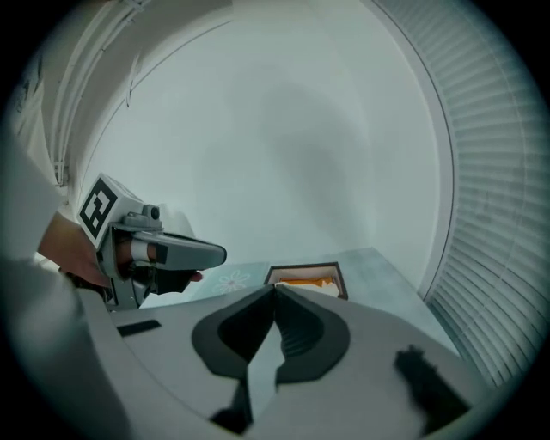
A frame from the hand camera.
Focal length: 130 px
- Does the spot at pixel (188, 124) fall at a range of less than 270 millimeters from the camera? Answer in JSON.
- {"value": false}
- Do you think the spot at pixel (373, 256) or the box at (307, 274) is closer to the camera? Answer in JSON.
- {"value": "box at (307, 274)"}
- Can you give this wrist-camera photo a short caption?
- Handheld grippers at a white table
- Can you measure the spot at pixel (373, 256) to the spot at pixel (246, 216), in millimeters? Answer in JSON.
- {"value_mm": 539}
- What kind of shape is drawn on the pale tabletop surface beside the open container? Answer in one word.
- Flower
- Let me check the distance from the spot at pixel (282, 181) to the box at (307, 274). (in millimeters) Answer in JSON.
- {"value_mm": 336}
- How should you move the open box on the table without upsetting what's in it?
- Grip it gently and keep it level so the contents don't tip out.
